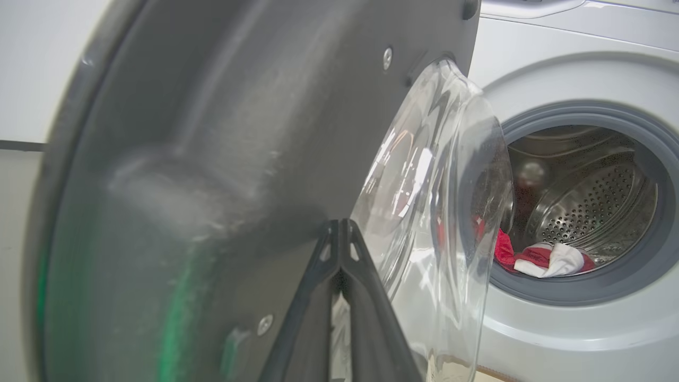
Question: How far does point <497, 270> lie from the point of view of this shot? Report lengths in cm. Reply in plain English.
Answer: Around 50.8 cm.

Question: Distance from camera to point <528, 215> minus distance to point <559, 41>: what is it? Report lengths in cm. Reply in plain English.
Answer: 34.5 cm behind.

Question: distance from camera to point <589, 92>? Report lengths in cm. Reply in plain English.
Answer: 35.2 cm or so.

